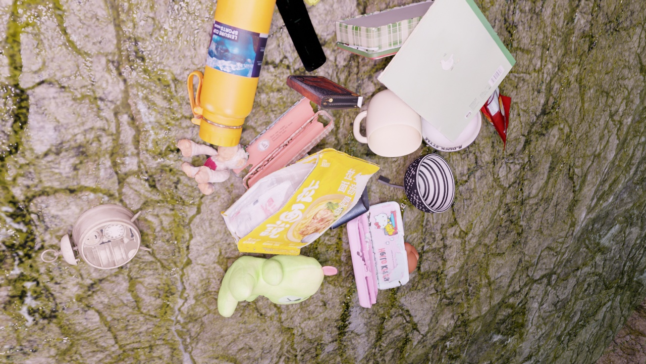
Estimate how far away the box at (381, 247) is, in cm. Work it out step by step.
Opposite edges: (394, 201), (364, 307)
Physical size ~ 22.9 cm
Size in pixels = sqrt((394 - 364)**2 + (307 - 201)**2) = 110 px
Focal length ~ 460 px
Depth = focal length * physical size / size in pixels = 460 * 22.9 / 110 = 95.8 cm
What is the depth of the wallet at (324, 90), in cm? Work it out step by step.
Opposite edges: (290, 75), (354, 107)
Physical size ~ 11.0 cm
Size in pixels = sqrt((354 - 290)**2 + (107 - 75)**2) = 72 px
Depth = focal length * physical size / size in pixels = 460 * 11.0 / 72 = 70.3 cm
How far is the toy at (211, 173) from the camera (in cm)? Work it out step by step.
Opposite edges: (181, 165), (246, 164)
Physical size ~ 9.9 cm
Size in pixels = sqrt((246 - 181)**2 + (165 - 164)**2) = 65 px
Depth = focal length * physical size / size in pixels = 460 * 9.9 / 65 = 70.1 cm
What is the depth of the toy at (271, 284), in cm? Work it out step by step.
Opposite edges: (217, 295), (336, 271)
Physical size ~ 22.3 cm
Size in pixels = sqrt((336 - 217)**2 + (295 - 271)**2) = 121 px
Depth = focal length * physical size / size in pixels = 460 * 22.3 / 121 = 84.8 cm
